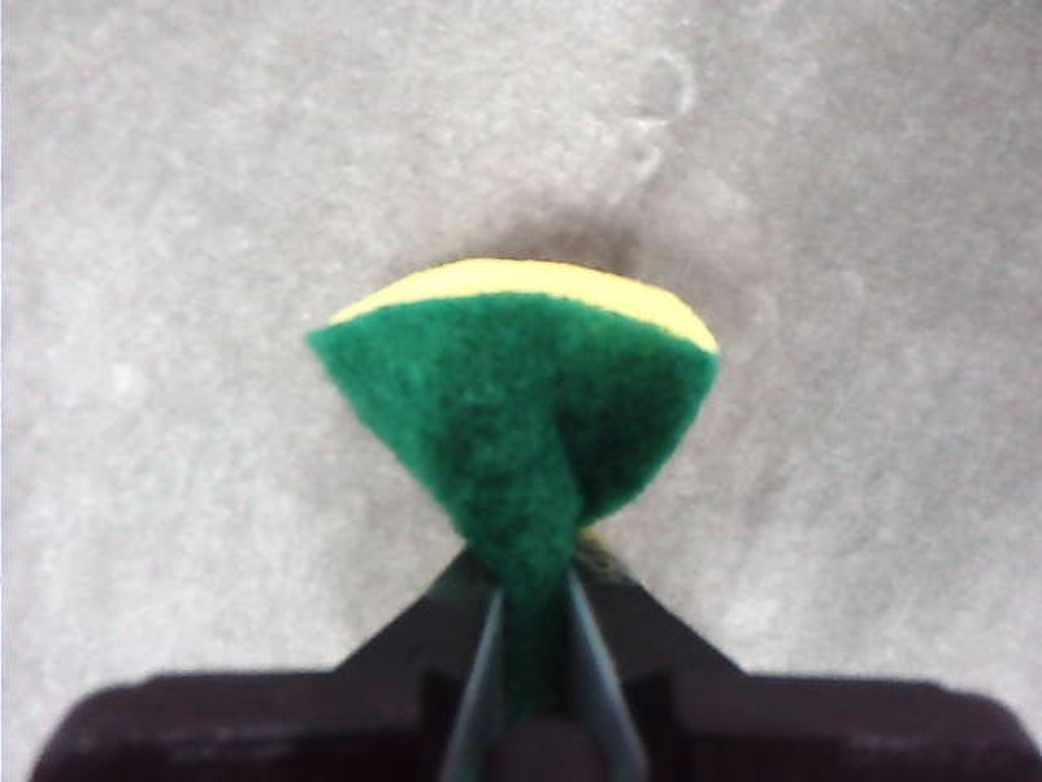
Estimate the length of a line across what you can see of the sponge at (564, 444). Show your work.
Real size ≈ 5.2 cm
Opposite edges: (446, 509), (717, 362)
Size in pixels = √((717 − 446)² + (509 − 362)²) = 308 px
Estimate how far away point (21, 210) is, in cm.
14.3
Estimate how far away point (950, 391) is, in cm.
13.9
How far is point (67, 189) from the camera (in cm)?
14.3
